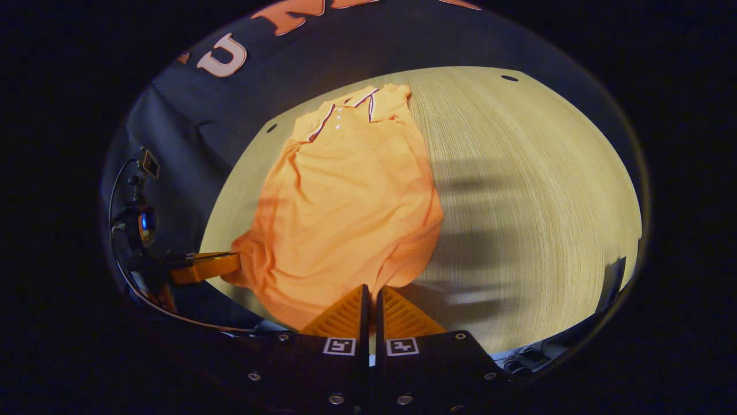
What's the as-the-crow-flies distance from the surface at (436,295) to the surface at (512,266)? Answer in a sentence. The segment joining the surface at (436,295) and the surface at (512,266) has a length of 7.5 cm.
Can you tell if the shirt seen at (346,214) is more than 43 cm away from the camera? No
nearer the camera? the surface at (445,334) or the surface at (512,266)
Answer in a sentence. Depth-wise, of the surface at (445,334) and the surface at (512,266), the nearer is the surface at (445,334).
